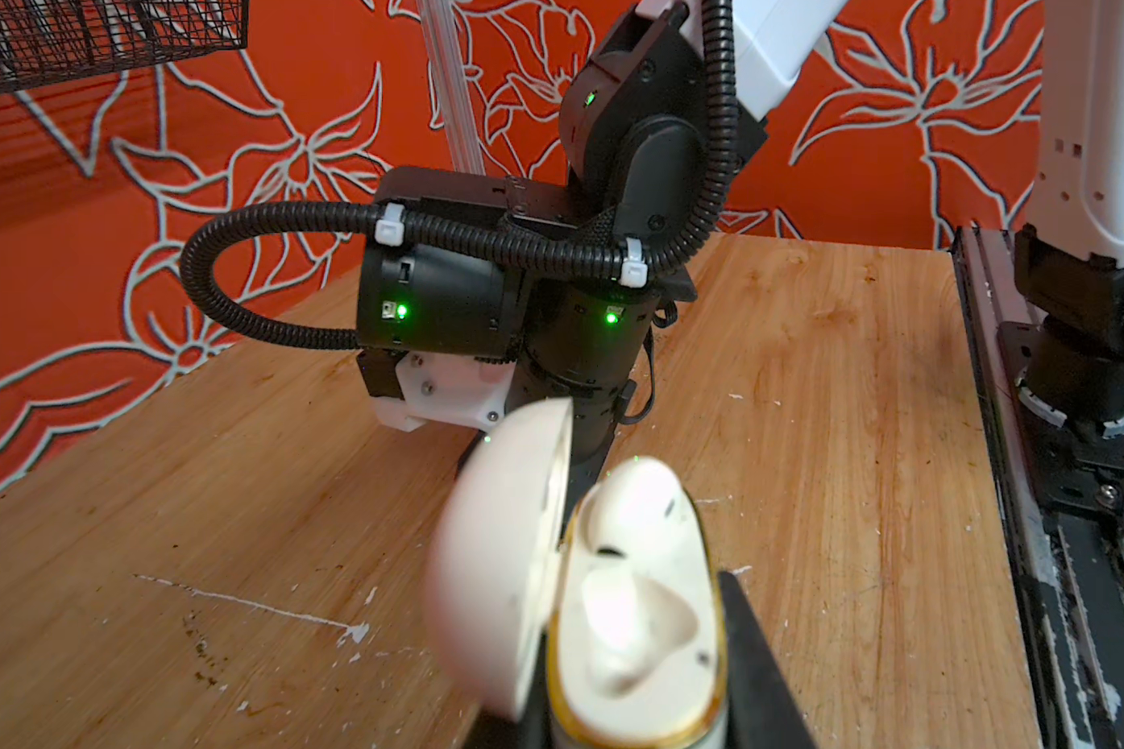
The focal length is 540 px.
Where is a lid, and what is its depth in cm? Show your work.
Position in the image: (493, 558)
Edge pixels: (430, 546), (558, 561)
Apparent size = √((558 − 430)² + (561 − 546)²) = 129 px
Actual size ≈ 1.7 cm
Distance from the camera = focal length × actual size / apparent size = 540 × 1.7 / 129 = 7.1 cm
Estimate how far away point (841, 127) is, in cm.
67.6
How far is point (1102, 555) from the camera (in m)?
0.313
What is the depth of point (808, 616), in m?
0.295
